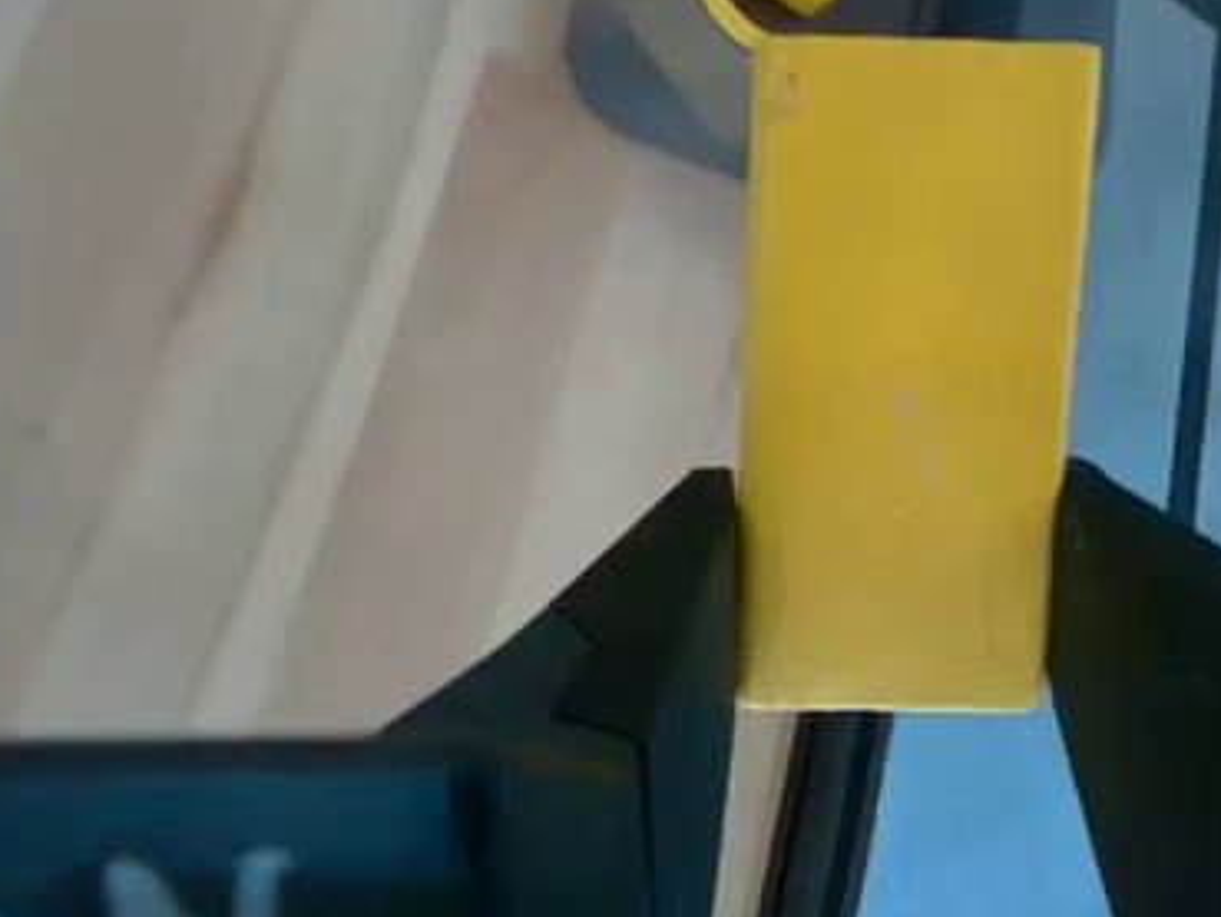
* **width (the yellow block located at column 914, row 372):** 29 mm
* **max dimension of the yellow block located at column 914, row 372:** 60 mm
